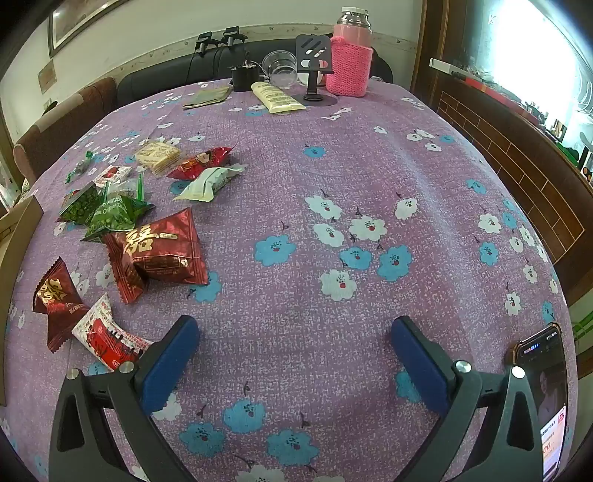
estimated depth of pixel 140,278 ... 11.4 centimetres
distance from pixel 321,416 to pixel 281,244 ... 10.0 centimetres
range to pixel 463,334 ... 9.6 centimetres
nearest to cam (pixel 281,244|pixel 194,390) ... Pixel 194,390
pixel 204,76 depth estimate ... 97.4 centimetres
distance from pixel 463,334 to pixel 194,390 ... 14.6 centimetres
camera-to-pixel 321,416 distance ... 8.2 centimetres
pixel 473,238 z distance from camera ... 13.7 centimetres
